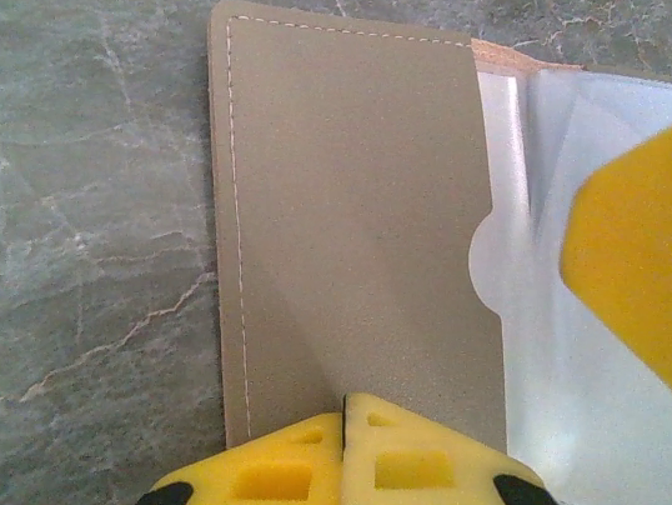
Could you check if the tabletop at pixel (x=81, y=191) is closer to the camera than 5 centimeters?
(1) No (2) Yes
1
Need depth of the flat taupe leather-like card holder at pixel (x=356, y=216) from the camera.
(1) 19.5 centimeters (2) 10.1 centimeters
2
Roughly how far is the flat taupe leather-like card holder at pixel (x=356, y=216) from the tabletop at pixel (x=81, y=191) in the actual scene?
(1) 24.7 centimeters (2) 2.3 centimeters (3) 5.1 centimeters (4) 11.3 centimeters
3
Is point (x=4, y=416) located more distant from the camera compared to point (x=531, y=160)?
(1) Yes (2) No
2
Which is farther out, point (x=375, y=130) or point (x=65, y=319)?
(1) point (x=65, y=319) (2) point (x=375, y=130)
2
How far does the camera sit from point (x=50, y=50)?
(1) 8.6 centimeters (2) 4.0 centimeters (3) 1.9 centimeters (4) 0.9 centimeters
1
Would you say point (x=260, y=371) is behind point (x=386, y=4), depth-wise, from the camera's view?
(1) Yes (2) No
2
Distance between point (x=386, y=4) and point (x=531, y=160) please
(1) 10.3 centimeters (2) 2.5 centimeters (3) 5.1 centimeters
3
